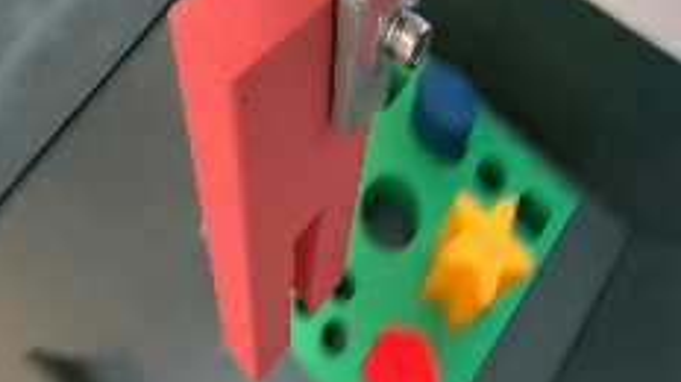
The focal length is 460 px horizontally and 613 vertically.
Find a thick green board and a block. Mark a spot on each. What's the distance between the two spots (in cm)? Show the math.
Thick green board: pixel (385, 283), depth ≈ 37.8 cm
Block: pixel (476, 257), depth ≈ 27.9 cm
Difference across the image ≈ 4.9 cm
Depth difference = 37.8 − 27.9 = 9.9 cm
Total distance = √(difference across the image² + depth difference²) = √(4.9² + 9.9²) = 11.0 cm
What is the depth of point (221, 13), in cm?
11.4
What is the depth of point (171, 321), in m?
0.438
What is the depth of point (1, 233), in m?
0.483
